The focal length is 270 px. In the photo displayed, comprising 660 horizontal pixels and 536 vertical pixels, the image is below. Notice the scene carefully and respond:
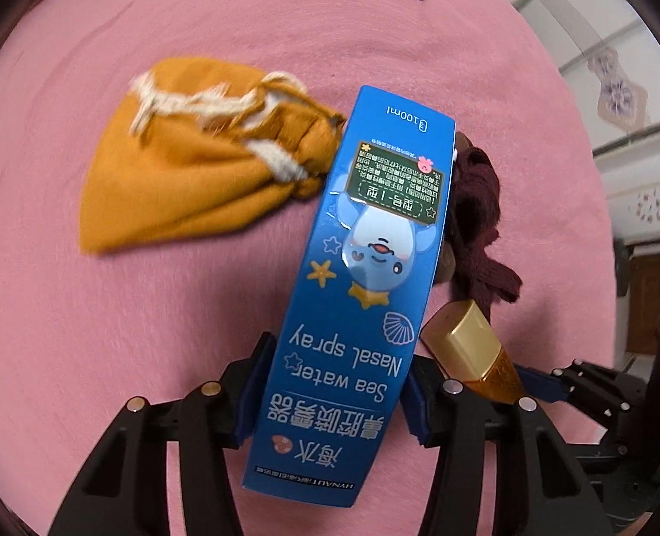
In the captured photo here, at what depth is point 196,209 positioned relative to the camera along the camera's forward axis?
0.091m

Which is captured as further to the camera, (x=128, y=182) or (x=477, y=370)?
(x=477, y=370)

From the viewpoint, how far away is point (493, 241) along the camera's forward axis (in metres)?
0.146

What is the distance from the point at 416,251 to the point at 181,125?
99 millimetres

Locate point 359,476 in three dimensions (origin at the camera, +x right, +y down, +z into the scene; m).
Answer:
(0.010, 0.073, 0.073)

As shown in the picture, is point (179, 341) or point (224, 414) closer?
point (224, 414)

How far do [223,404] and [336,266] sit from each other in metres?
0.055

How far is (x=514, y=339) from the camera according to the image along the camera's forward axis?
14.7cm

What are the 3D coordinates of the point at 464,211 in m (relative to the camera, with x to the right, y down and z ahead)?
(0.069, -0.030, 0.124)

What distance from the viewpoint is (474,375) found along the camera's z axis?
0.108 meters

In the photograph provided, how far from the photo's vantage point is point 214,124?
0.084 metres

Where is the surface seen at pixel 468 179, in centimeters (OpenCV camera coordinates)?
(7.3, -4.7, 12.3)

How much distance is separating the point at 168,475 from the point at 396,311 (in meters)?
0.153

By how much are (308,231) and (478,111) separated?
163 millimetres

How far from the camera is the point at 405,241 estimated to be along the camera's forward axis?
85mm

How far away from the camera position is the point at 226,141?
0.284 ft

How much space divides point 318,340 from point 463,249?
0.091m

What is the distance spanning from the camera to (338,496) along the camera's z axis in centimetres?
7.1

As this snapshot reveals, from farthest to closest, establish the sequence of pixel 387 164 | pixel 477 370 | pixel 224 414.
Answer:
1. pixel 477 370
2. pixel 387 164
3. pixel 224 414

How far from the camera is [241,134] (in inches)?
3.41

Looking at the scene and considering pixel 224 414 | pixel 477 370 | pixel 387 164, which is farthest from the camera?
pixel 477 370

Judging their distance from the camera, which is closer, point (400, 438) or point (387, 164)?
point (387, 164)

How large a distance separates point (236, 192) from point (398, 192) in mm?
59
